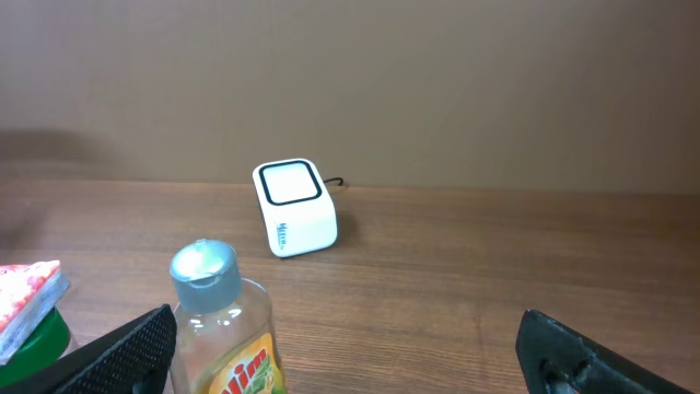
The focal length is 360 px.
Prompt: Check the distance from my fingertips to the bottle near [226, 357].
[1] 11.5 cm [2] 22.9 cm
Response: [1]

